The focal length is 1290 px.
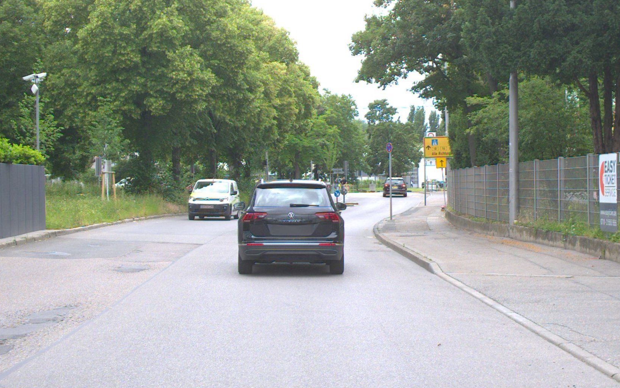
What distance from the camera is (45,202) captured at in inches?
1433

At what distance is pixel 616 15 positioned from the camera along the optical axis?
26837mm

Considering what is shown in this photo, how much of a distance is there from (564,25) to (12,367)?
18.8 metres

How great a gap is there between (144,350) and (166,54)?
4923cm

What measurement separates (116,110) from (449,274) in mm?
37272

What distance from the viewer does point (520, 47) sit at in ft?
92.9

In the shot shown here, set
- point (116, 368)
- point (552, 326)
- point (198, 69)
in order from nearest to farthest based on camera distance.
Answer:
point (116, 368) < point (552, 326) < point (198, 69)

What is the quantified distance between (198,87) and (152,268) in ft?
116

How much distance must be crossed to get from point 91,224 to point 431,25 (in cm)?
1281

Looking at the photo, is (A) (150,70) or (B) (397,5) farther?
(A) (150,70)

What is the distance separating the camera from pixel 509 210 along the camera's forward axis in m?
33.4

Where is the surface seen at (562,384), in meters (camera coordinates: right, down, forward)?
(1.96, 1.47, 10.06)

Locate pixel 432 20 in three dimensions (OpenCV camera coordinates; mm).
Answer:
(3980, -5617, 42099)

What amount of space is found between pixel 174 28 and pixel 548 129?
30.3m

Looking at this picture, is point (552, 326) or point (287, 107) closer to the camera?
point (552, 326)

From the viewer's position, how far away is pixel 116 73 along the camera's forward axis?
61322mm

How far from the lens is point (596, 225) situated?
23434mm

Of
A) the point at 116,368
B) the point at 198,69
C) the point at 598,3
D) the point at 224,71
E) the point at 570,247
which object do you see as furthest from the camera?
the point at 224,71

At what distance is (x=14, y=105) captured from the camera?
6279cm

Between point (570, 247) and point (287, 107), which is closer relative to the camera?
point (570, 247)

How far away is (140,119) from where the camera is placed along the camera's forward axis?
6515cm

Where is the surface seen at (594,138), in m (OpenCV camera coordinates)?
(7.73, -1.49, 35.11)

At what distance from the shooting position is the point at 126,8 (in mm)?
60686
